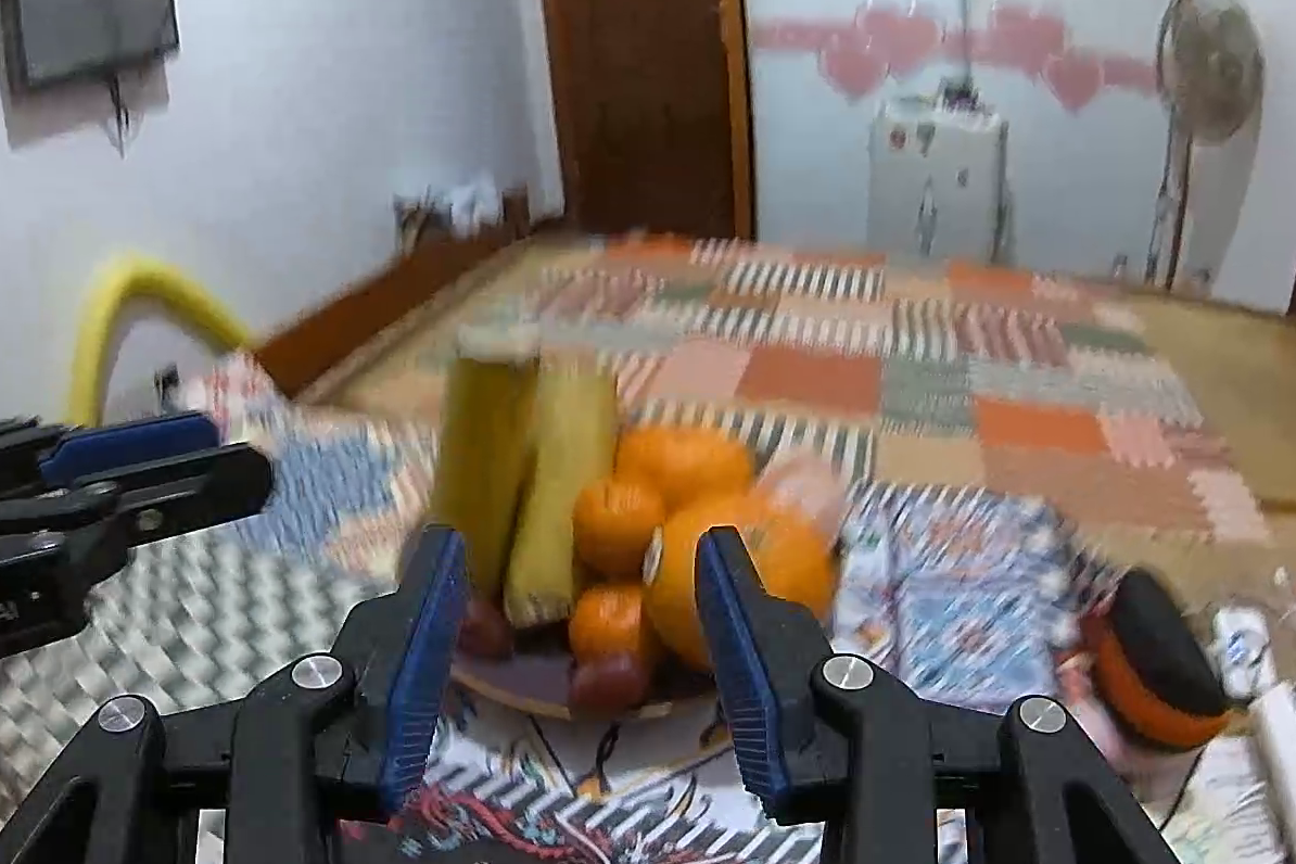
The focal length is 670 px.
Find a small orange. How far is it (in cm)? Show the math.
Pixel: (615, 518)
Edges: (593, 569), (632, 481)
Size in pixels = √((632 - 593)² + (569 - 481)²) = 96 px
Physical size ≈ 3.5 cm
Depth = focal length · physical size / size in pixels = 670 · 3.5 / 96 = 24.4 cm
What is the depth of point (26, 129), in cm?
90.2
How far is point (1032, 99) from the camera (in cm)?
154.8
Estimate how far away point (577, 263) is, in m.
1.357
